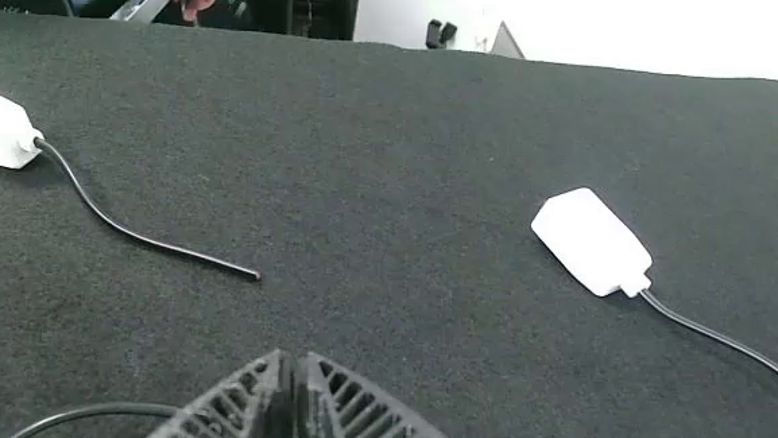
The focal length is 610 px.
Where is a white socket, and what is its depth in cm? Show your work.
Position in the image: (592, 243)
Opposite edges: (548, 200), (640, 291)
Apparent size = sqrt((640 - 548)^2 + (291 - 200)^2) = 129 px
Real size ≈ 5.6 cm
Depth = focal length * real size / apparent size = 610 * 5.6 / 129 = 26.5 cm
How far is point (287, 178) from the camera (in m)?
0.30
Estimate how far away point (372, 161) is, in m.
0.32
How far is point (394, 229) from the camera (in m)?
0.28
